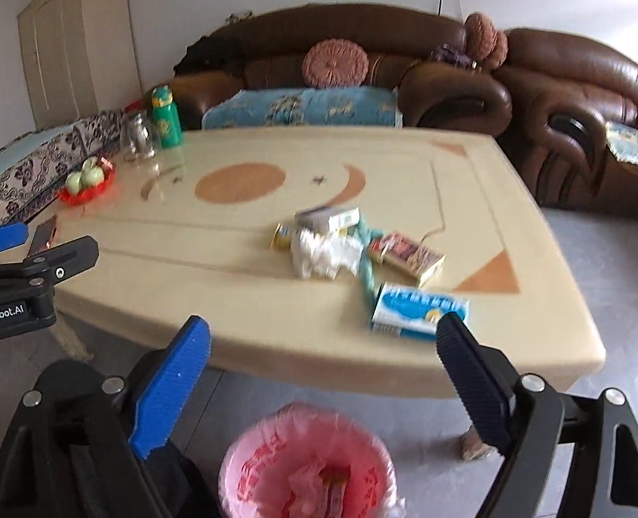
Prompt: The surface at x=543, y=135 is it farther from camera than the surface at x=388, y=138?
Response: Yep

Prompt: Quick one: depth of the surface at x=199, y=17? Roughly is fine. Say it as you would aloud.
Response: One hundred eighty-one centimetres

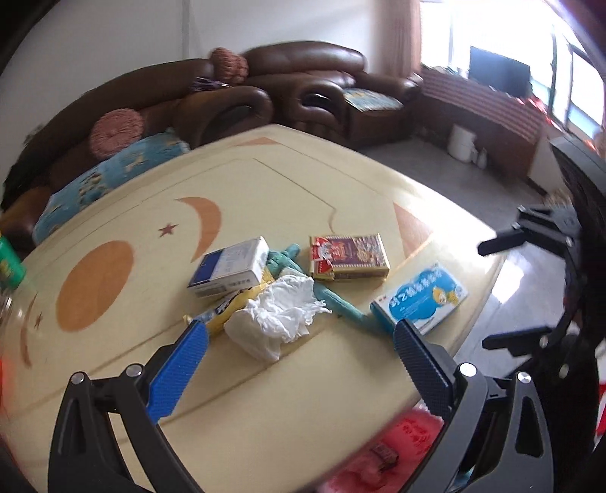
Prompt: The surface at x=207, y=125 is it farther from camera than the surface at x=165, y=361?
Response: Yep

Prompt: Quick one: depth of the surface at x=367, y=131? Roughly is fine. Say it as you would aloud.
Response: One hundred forty-seven centimetres

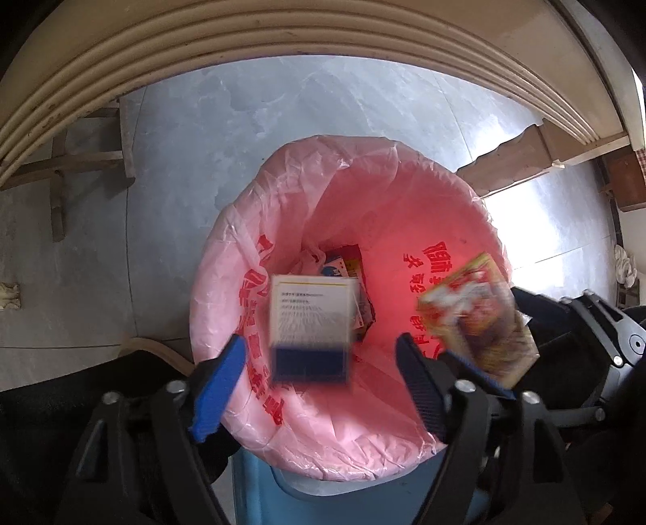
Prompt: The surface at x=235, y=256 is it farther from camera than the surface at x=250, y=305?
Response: Nope

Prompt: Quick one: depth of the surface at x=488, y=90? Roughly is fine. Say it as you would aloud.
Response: Fifty-eight centimetres

